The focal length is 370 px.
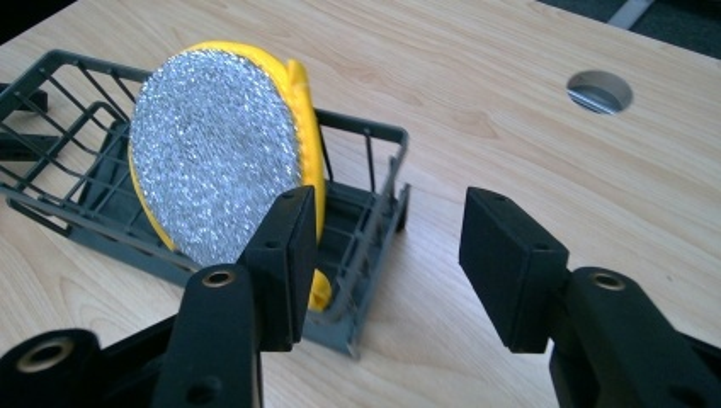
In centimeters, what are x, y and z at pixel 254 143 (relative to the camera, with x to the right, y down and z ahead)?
(-4.6, -2.6, 16.1)

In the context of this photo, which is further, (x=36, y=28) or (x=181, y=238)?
(x=36, y=28)

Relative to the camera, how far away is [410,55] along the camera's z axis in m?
0.345

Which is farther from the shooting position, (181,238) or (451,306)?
(451,306)

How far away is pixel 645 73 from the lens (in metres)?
0.308

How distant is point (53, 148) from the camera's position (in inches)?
9.53

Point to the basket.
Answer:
(51, 213)

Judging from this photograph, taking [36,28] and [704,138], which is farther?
[36,28]

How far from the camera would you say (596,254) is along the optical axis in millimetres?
237

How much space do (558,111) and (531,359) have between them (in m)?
0.196

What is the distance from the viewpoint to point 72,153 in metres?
0.325

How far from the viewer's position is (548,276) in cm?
7.5

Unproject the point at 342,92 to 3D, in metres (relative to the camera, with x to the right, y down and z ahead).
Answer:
(-0.015, -0.099, 0.328)

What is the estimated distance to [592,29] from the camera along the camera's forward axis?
1.114 ft

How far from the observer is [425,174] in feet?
0.913

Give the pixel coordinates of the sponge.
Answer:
[216,162]

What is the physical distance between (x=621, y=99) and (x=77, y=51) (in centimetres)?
53.5

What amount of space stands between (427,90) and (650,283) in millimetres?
212

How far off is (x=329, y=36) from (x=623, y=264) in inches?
12.43
